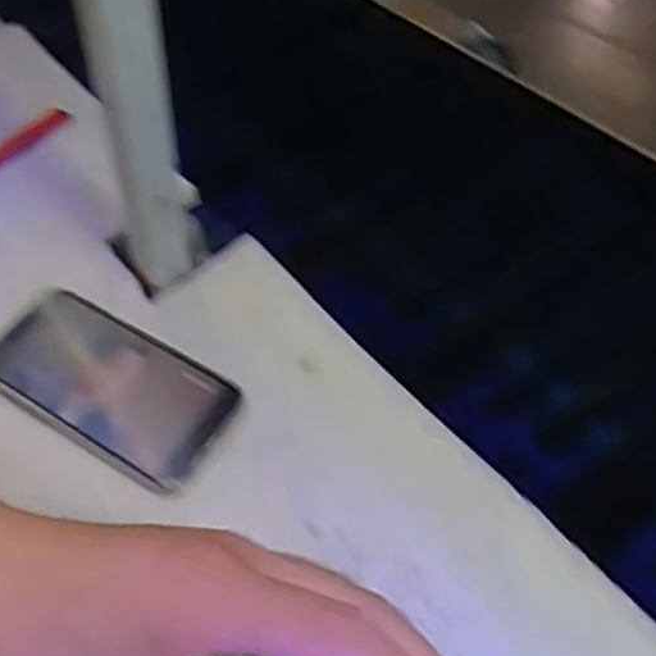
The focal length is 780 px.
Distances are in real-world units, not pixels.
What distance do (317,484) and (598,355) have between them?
0.27 metres

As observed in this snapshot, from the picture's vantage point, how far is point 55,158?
615 millimetres

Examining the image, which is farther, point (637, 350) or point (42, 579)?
point (637, 350)

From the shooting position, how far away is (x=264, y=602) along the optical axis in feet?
0.73

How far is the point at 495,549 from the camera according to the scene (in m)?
0.43

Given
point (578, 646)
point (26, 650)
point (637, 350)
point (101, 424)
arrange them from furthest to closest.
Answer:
point (637, 350), point (101, 424), point (578, 646), point (26, 650)

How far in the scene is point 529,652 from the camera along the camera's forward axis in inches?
15.94

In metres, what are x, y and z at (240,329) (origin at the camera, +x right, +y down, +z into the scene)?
(-0.058, 0.001, 0.508)

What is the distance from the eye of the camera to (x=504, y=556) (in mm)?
428

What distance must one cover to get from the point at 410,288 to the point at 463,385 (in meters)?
0.09

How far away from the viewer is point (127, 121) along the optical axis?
43.6 centimetres

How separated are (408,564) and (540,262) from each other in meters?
0.29

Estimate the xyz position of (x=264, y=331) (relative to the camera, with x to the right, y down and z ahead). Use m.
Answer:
(-0.042, 0.001, 0.505)

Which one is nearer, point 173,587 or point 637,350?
point 173,587

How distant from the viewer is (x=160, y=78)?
0.42m

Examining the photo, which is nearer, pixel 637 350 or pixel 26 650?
pixel 26 650

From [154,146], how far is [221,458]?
7.42 inches

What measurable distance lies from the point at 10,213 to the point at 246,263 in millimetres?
199

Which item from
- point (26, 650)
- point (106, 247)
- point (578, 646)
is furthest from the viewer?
point (106, 247)

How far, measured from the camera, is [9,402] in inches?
18.23

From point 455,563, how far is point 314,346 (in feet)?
0.49

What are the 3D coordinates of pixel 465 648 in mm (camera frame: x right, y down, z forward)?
(65, 155, 405)

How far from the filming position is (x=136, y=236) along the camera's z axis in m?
0.55
